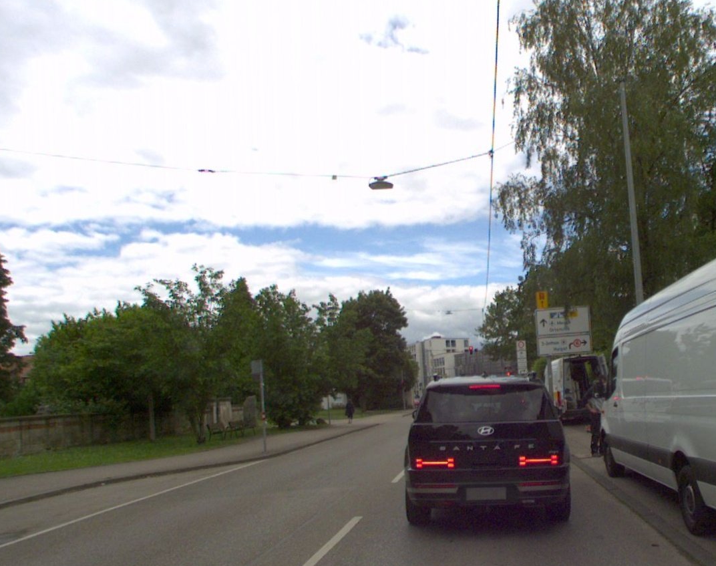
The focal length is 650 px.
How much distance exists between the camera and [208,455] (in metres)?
21.1

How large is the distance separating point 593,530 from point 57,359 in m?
30.6

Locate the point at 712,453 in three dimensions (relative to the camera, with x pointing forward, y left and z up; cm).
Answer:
(507, -309, -143)

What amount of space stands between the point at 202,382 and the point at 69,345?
11947mm

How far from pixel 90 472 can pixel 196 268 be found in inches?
359

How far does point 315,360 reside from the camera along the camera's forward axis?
34832 millimetres

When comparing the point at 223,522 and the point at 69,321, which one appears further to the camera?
the point at 69,321

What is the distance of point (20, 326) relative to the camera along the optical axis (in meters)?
55.3

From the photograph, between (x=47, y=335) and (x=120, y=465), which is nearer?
(x=120, y=465)

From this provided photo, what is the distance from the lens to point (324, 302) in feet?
124

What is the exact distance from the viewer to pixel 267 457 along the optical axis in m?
20.0

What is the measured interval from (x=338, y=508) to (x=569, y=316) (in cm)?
1679

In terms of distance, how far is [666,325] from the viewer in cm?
649

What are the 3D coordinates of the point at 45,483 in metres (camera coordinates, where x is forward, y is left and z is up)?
(15.33, 6.73, -4.45)

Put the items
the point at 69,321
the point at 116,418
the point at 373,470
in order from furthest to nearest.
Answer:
1. the point at 69,321
2. the point at 116,418
3. the point at 373,470

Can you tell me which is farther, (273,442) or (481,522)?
(273,442)

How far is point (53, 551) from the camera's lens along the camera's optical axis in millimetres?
7837

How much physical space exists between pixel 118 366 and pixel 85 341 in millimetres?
6146

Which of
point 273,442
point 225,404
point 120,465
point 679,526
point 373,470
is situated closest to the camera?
point 679,526

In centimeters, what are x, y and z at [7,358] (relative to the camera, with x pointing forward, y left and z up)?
(5417, 2565, -604)

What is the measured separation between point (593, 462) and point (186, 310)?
1603cm

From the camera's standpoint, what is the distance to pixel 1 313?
52.5 meters

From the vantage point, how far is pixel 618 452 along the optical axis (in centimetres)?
911
